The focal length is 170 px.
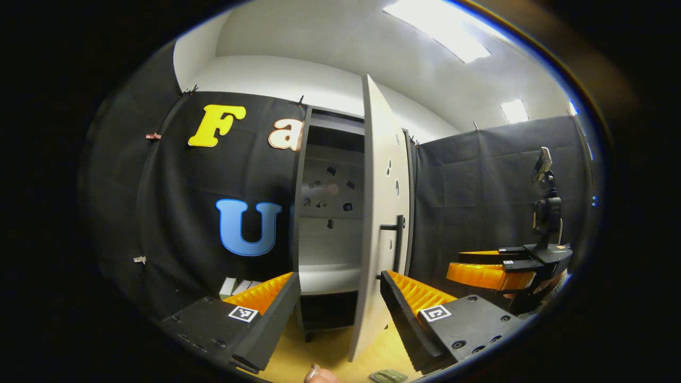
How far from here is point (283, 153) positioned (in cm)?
84.9

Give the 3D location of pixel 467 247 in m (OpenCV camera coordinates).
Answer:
(0.913, 0.429, 0.905)

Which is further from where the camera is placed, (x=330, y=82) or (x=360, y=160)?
(x=330, y=82)

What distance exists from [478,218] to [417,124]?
5.020ft

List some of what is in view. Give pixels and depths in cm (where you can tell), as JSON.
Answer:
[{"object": "white shelf", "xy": [328, 277], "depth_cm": 55.5}, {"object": "tabletop", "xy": [330, 351]}, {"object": "open cabinet", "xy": [330, 213], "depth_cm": 75.2}, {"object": "door", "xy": [380, 213]}]

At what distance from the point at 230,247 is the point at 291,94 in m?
1.124

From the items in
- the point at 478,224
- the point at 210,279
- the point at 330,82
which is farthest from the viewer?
the point at 330,82

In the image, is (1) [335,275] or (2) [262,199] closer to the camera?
(1) [335,275]

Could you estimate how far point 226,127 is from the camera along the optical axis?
70.4cm

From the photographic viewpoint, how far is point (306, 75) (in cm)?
104.6

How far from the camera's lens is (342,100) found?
1129 millimetres

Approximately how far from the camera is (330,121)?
53.8cm

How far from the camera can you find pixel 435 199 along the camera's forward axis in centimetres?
126.0

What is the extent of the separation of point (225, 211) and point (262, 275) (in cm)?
39.8

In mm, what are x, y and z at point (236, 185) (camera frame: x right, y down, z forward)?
(-498, -50, 717)

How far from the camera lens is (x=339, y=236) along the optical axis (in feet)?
2.464

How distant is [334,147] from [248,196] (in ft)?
1.624

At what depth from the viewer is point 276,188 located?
81.1cm
